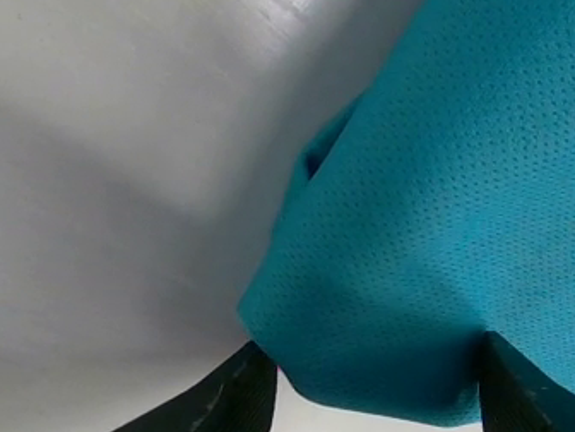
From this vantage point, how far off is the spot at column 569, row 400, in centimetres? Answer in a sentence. Looking through the camera, the spot at column 569, row 400 is about 9.9 centimetres away.
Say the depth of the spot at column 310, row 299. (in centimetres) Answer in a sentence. Measured from the camera, the spot at column 310, row 299 is 12.7 centimetres away.
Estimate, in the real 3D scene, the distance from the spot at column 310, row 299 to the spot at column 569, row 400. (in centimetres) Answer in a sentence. The Euclidean distance from the spot at column 310, row 299 to the spot at column 569, row 400 measures 5.0 centimetres.
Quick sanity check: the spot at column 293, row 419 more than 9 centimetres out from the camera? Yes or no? Yes.
